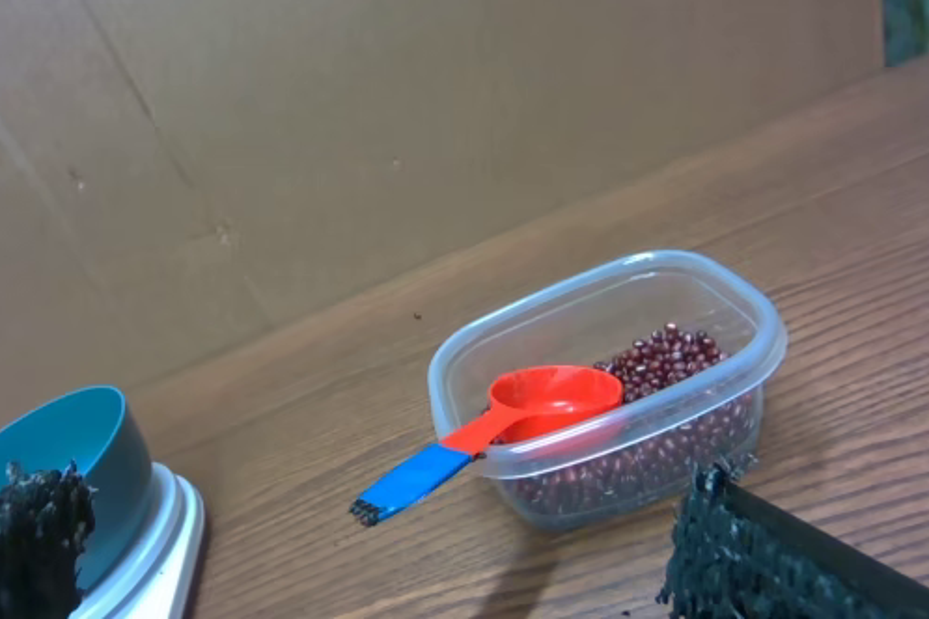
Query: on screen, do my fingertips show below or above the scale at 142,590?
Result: The fingertips appear above the scale at 142,590 in the image.
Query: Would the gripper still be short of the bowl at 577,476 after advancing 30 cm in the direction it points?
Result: nope
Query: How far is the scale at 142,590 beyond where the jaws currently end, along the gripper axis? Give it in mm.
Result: Around 166 mm forward.
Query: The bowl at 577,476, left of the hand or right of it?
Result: Right!
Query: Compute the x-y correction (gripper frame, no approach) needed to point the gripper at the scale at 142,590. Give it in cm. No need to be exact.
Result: Move the gripper 14 cm left and 23 cm down.
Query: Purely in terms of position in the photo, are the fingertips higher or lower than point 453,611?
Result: In the photo, the fingertips appear higher than point 453,611.
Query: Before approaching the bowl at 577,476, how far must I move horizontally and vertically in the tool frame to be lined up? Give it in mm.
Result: The sideways and vertical offset from the gripper's axis to the bowl at 577,476 is 80 mm right and 112 mm down.
